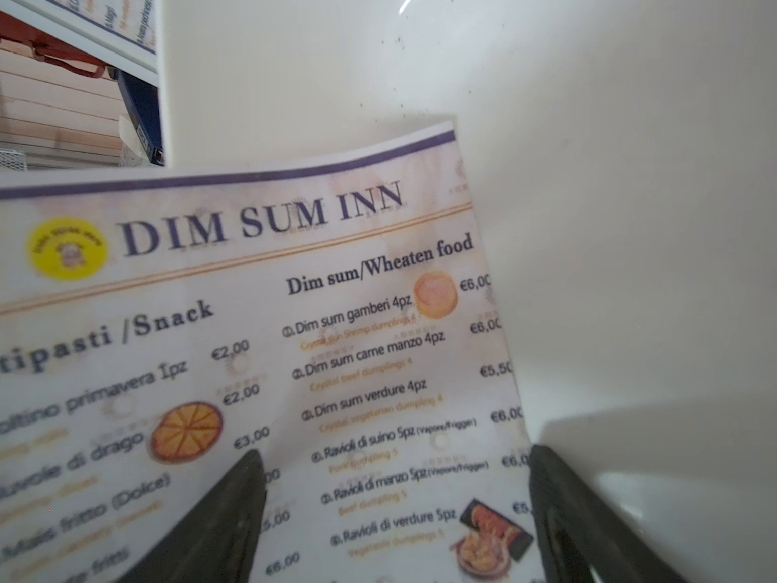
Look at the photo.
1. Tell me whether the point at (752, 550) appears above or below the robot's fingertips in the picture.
Below.
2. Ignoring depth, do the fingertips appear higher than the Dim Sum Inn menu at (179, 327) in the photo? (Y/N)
N.
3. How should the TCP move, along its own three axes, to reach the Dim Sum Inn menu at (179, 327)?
Left by 60 millimetres; up by 36 millimetres; forward by 13 millimetres.
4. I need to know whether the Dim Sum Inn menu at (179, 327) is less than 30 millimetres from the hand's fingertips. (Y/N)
N.
